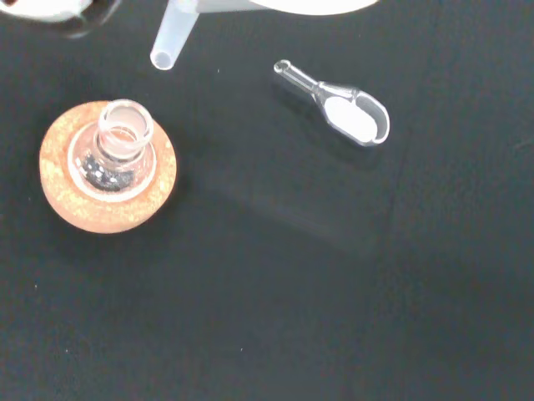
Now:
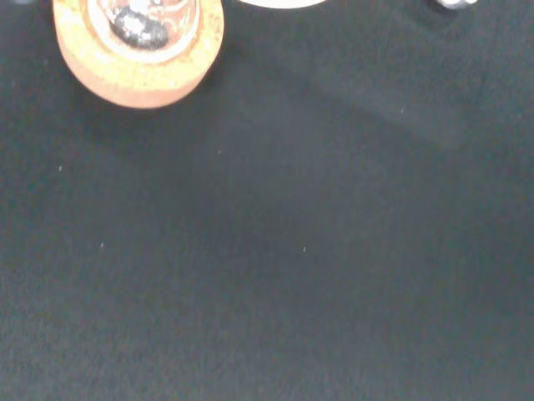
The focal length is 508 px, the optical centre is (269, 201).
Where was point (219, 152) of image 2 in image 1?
[170, 267]
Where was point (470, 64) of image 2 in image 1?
[381, 190]
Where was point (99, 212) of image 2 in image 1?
[66, 321]
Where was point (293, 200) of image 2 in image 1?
[232, 305]
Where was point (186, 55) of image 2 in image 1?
[145, 195]
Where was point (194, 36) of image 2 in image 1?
[152, 180]
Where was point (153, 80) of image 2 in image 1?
[117, 215]
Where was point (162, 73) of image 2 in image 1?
[124, 210]
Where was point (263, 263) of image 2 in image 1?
[204, 362]
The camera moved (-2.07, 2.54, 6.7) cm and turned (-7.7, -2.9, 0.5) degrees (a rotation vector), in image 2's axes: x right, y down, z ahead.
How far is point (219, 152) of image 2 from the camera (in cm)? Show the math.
Match in image 1: (170, 267)
Lens distortion: small
Corrected for the turn = (170, 267) rotated by (7.7, 2.9, -0.5) degrees = (197, 199)
Disparity in y = 199 − 152 = 47 px
Pixels from centre = 199 − 201 = -2 px
Depth = (focal length × move down − pixels from centre × move ahead) ÷ disparity = (508 × 2.54 − (-2) × 6.7) ÷ 47 = (1290.32 − (-13.4)) ÷ 47 = 1303.72 ÷ 47 = 27.7 cm
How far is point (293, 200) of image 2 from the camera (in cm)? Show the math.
Match in image 1: (232, 305)
Lens distortion: small
Corrected for the turn = (232, 305) rotated by (7.7, 2.9, -0.5) degrees = (259, 235)
Disparity in y = 235 − 200 = 35 px
Pixels from centre = 235 − 201 = 34 px
Depth = (focal length × move down − pixels from centre × move ahead) ÷ disparity = (508 × 2.54 − 34 × 6.7) ÷ 35 = (1290.32 − 227.8) ÷ 35 = 1062.52 ÷ 35 = 30.4 cm
